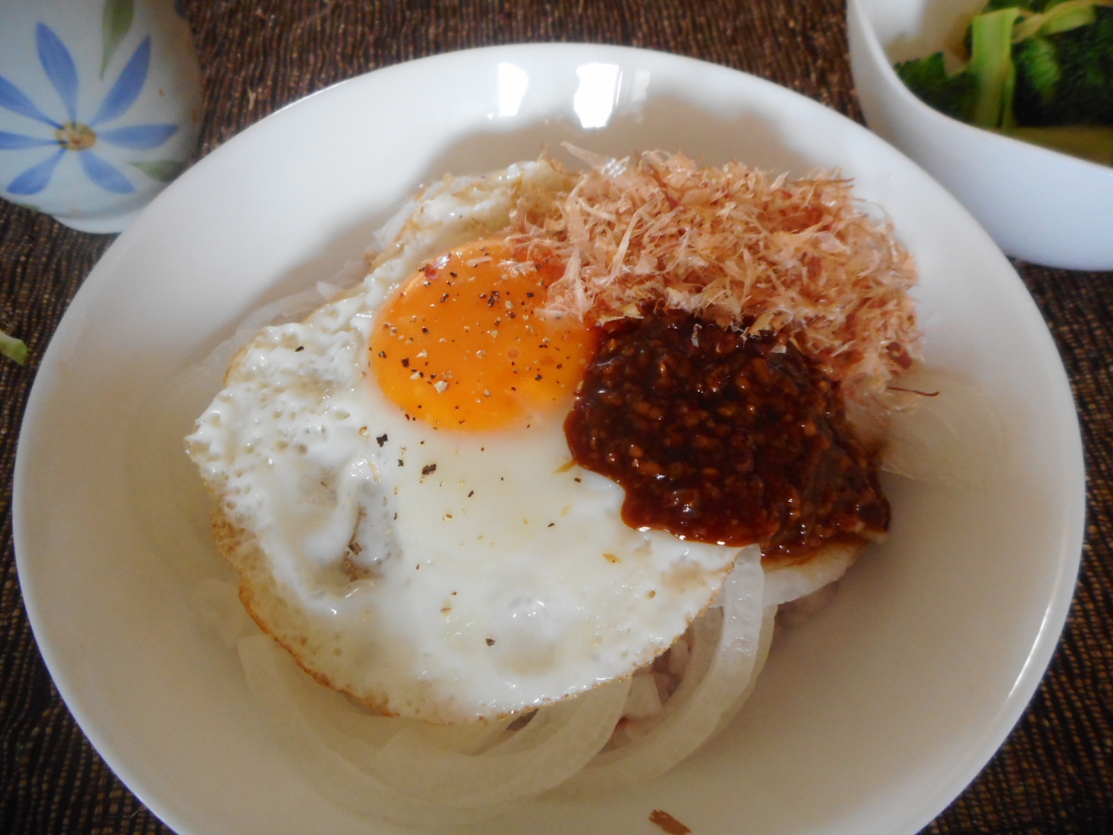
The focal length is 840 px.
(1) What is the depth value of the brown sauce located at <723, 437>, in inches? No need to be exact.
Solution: 6 in
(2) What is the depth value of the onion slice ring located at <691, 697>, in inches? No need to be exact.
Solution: 6 in
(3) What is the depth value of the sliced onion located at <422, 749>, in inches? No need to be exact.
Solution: 6 in
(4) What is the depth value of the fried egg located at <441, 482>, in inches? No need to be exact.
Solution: 6 in
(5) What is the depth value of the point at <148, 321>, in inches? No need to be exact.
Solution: 7 in
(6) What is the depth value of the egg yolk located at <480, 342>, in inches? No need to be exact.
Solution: 6 in
